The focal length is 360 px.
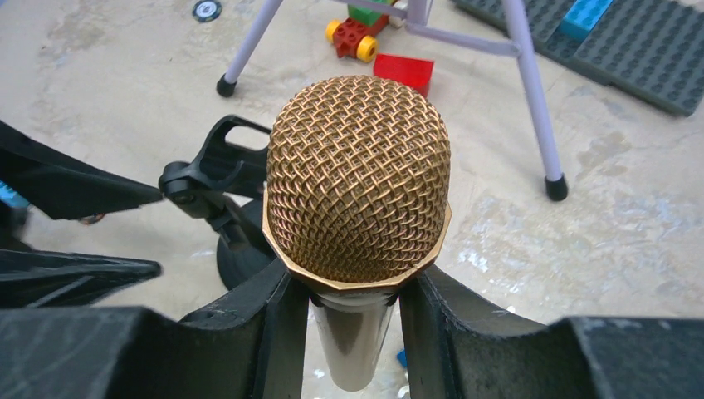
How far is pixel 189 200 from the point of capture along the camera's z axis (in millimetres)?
198

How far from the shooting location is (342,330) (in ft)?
0.403

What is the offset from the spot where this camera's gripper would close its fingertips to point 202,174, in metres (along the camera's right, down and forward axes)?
(-0.078, -0.041, 0.036)

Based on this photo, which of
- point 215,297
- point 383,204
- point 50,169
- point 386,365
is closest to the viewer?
point 383,204

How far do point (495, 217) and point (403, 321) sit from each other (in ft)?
0.848

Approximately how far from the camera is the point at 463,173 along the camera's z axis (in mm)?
376

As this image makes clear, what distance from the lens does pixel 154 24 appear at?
1.581 feet

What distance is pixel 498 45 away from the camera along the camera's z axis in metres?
0.288

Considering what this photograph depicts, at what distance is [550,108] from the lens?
393mm

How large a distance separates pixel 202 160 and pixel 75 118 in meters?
0.380

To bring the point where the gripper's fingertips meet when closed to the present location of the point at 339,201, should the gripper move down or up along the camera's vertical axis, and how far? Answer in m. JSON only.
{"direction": "up", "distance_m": 0.027}

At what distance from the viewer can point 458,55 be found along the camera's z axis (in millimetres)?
425

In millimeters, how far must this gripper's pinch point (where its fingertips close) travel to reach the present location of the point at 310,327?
216

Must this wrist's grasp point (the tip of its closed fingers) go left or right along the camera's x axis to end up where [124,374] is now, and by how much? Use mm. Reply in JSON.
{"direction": "left", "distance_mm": 21}

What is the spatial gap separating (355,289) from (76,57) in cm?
57.8

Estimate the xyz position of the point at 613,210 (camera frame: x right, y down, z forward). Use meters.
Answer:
(0.251, 0.006, 0.351)

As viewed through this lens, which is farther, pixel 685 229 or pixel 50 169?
pixel 685 229

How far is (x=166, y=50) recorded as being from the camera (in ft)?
1.527

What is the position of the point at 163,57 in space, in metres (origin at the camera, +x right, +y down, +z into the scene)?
(-0.253, -0.189, 0.462)

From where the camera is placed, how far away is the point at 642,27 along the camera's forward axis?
0.393 meters

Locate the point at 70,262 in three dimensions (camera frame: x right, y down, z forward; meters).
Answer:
(-0.156, 0.031, 0.193)

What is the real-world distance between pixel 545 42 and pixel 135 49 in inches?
20.03

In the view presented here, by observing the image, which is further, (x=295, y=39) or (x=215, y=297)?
(x=295, y=39)

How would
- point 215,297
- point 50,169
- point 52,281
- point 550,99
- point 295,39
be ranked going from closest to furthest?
point 52,281 → point 50,169 → point 215,297 → point 550,99 → point 295,39

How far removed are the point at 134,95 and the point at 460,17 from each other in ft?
1.366

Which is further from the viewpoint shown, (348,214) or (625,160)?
(625,160)

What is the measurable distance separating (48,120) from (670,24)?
0.736 m
